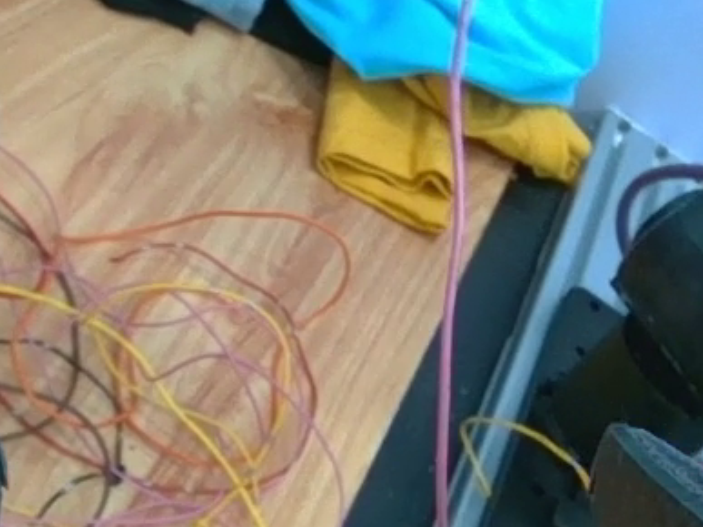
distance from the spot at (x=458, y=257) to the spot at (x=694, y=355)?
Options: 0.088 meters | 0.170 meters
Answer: 0.170 meters
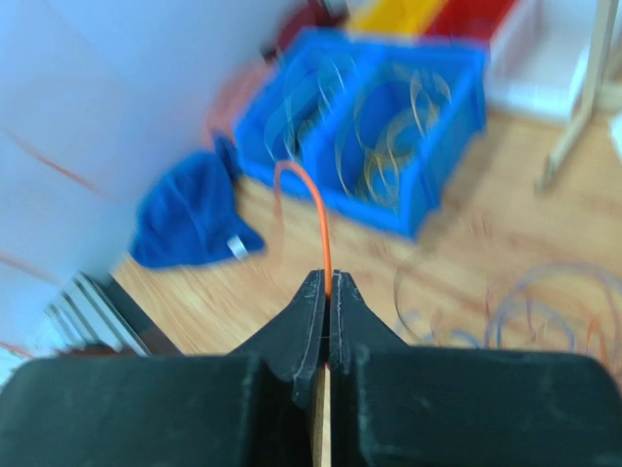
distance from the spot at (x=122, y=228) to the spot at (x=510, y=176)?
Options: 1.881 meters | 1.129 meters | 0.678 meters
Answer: 0.678 meters
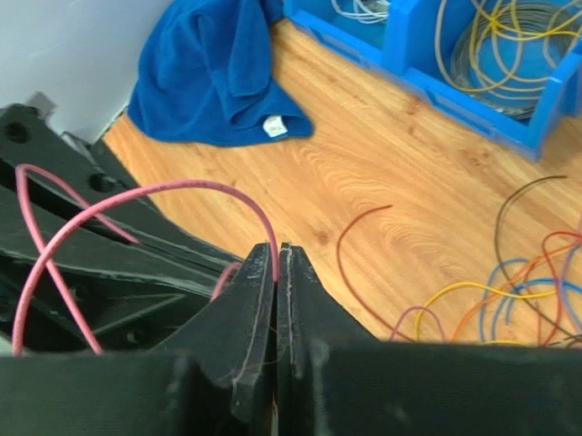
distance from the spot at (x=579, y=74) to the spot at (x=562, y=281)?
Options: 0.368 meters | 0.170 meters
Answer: 0.170 meters
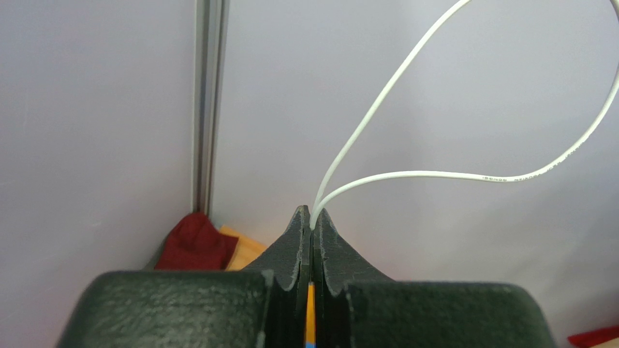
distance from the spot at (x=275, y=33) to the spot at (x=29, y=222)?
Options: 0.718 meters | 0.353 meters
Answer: 0.353 meters
